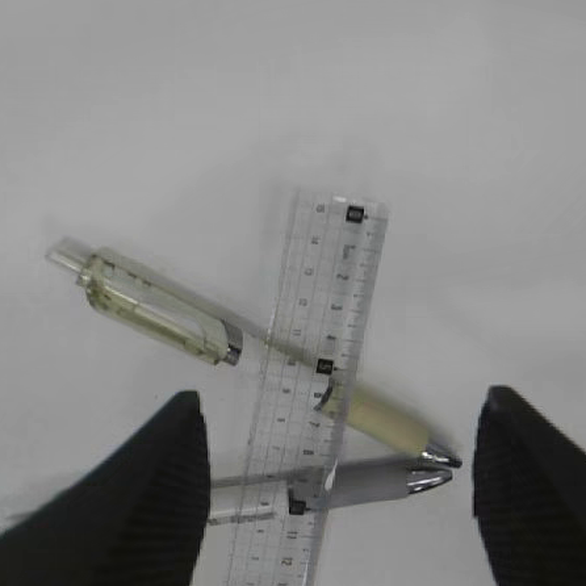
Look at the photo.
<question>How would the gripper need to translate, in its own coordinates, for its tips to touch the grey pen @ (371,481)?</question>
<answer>0.012 m right; 0.082 m down; 0.069 m forward</answer>
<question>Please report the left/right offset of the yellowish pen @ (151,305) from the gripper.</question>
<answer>0.056 m left</answer>
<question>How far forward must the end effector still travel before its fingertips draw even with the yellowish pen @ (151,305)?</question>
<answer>Roughly 0.077 m</answer>
